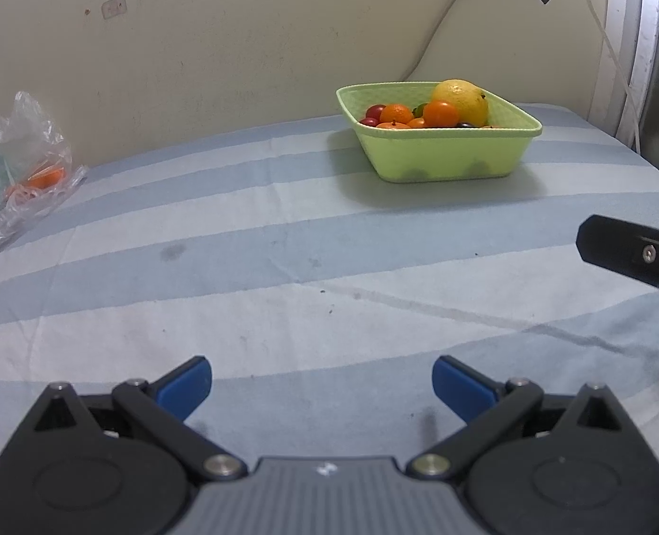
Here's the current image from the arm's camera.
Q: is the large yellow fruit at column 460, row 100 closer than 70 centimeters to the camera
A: Yes
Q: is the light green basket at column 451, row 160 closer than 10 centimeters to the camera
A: No
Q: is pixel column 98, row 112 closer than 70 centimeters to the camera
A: Yes
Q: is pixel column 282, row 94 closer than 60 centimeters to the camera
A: Yes
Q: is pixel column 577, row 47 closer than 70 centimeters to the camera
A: Yes
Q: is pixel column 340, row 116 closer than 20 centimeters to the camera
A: No
